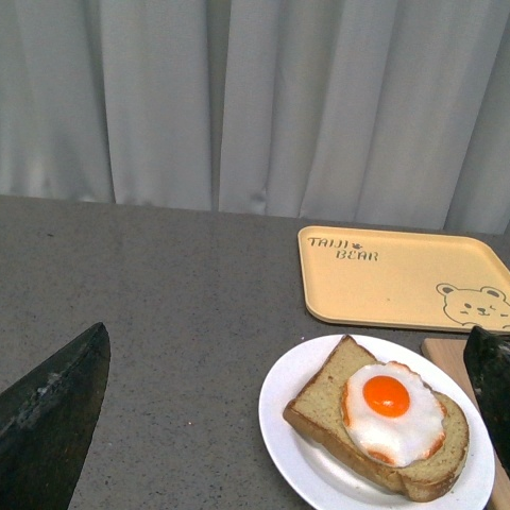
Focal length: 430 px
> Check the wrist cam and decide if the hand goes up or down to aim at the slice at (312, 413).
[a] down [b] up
a
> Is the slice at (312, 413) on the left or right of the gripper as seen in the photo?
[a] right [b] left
a
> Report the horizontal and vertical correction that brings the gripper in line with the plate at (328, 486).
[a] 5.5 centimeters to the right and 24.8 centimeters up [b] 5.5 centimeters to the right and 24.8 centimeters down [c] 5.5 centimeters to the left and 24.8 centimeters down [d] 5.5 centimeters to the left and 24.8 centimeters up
b
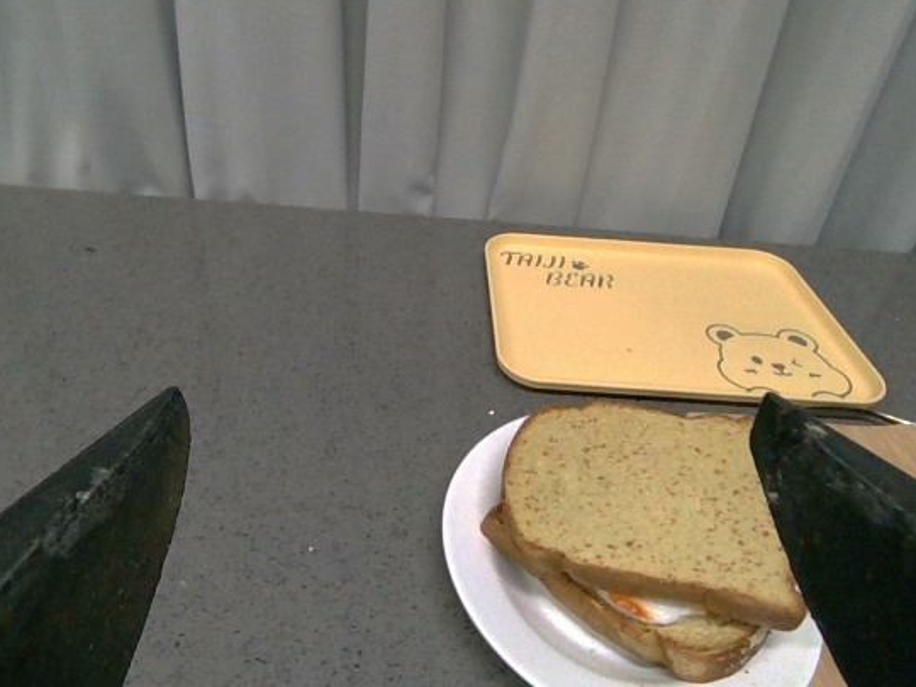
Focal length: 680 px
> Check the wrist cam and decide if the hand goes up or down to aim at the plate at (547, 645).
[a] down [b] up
a
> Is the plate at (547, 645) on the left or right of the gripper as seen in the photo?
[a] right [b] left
a
